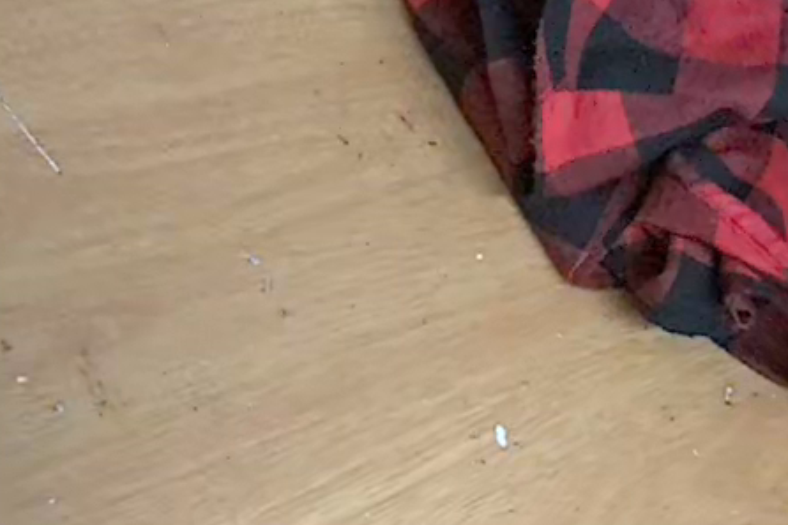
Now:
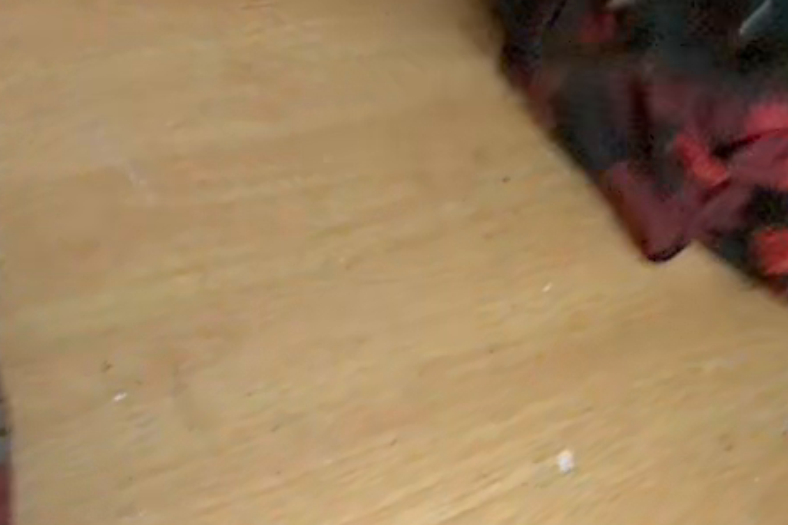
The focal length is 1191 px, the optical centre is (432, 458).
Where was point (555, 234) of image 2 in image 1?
[487, 200]
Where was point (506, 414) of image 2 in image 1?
[438, 389]
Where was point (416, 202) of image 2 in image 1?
[340, 168]
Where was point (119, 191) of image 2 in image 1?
[20, 159]
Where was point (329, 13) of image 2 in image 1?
out of view
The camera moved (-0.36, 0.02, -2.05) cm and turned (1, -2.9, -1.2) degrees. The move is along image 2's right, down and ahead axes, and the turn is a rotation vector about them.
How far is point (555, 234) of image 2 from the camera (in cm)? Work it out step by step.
Same point in image 1: (487, 200)
Lens distortion: small, but non-square pixels can throw off triangulation
Depth ≈ 49.8 cm
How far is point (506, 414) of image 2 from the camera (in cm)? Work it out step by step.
Same point in image 1: (438, 389)
Lens distortion: small
With the camera's turn undone = (438, 389) rotated by (-1, 2.9, 1.2) degrees = (500, 411)
Disparity in x = 500 - 506 = -6 px, too small to triangulate
Depth ≈ 45.1 cm
